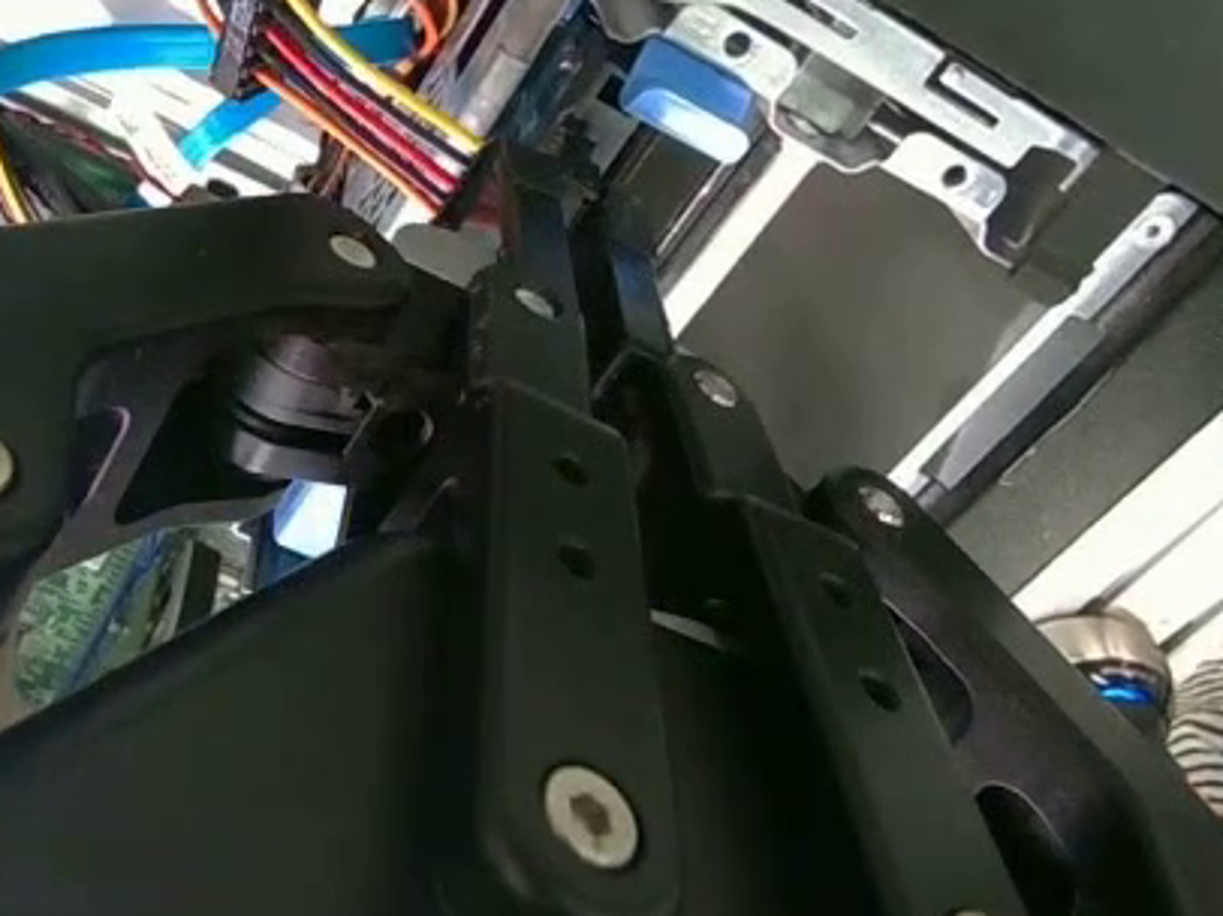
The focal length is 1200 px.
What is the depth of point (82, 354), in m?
0.083
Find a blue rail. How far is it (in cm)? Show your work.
Position in the image: (685, 94)
Opposite edges: (632, 68), (752, 131)
Apparent size = √((752 - 632)² + (131 - 68)²) = 136 px
Real size ≈ 1.7 cm
Distance from the camera = focal length × real size / apparent size = 1200 × 1.7 / 136 = 15.0 cm
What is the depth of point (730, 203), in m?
0.165
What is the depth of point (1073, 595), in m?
0.424
